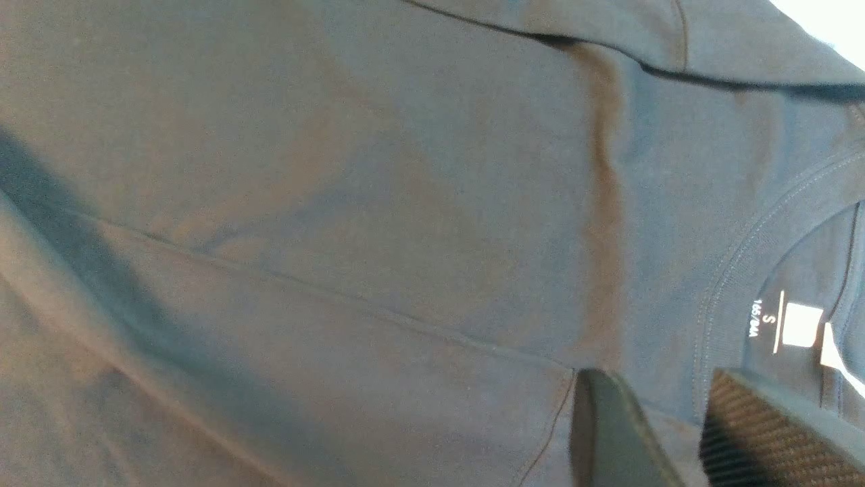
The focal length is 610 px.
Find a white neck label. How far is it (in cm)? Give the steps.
Location: (801, 325)
Edge pixels: (751, 309), (815, 340)
Apparent size = √((815 − 751)² + (340 − 309)²) = 71 px
Actual size ≈ 3.7 cm
Depth = focal length × actual size ÷ apparent size = 610 × 3.7 ÷ 71 = 31.8 cm
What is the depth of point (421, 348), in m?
0.282
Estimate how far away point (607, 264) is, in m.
0.296
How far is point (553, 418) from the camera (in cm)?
28.7
